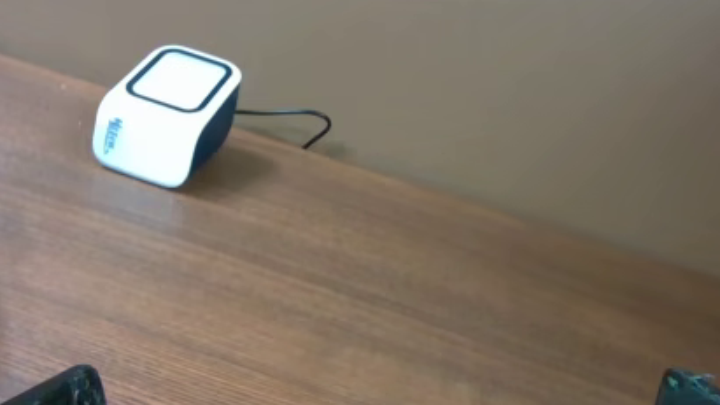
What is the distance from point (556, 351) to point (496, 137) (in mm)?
257

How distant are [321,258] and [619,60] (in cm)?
36.1

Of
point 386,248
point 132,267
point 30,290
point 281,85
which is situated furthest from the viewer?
point 281,85

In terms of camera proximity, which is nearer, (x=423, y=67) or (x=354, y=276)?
(x=354, y=276)

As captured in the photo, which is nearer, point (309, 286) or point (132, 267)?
point (132, 267)

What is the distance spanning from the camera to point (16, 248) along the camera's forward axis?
1.252ft

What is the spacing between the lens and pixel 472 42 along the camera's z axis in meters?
0.576

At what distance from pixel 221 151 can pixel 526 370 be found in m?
0.357

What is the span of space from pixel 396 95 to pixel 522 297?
25.3cm

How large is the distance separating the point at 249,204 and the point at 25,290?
7.73 inches

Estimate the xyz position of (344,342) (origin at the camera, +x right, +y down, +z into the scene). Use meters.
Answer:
(-0.010, 0.093, 0.383)

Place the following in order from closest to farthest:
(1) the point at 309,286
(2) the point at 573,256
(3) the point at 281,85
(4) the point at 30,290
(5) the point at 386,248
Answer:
(4) the point at 30,290 → (1) the point at 309,286 → (5) the point at 386,248 → (2) the point at 573,256 → (3) the point at 281,85

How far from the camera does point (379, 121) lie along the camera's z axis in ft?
2.063

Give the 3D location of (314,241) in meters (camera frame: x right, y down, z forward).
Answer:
(-0.038, 0.032, 0.481)

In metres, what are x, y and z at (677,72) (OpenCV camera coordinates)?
(0.320, -0.131, 0.555)

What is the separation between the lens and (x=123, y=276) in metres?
0.385

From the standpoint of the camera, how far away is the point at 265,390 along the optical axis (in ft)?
1.089

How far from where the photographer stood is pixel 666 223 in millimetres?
622

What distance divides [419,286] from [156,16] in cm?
41.4

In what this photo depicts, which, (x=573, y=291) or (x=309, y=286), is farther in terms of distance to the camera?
(x=573, y=291)

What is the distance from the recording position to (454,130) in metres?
0.618

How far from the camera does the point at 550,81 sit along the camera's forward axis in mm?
579

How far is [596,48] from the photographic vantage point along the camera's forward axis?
1.830ft
